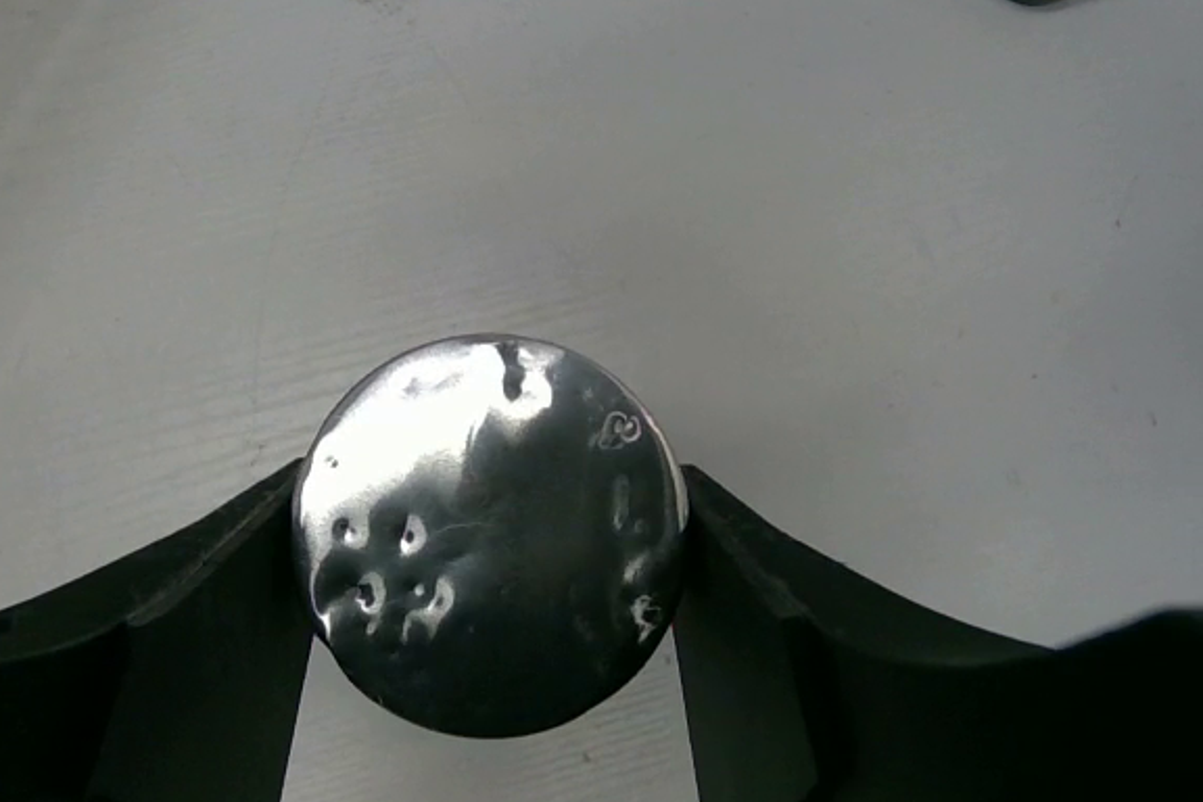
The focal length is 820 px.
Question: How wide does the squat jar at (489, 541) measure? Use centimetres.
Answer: 5.3

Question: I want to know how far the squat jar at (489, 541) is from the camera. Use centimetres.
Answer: 10.8

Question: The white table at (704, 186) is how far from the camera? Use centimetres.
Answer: 27.3

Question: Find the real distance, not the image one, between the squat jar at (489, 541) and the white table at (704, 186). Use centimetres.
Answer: 19.8

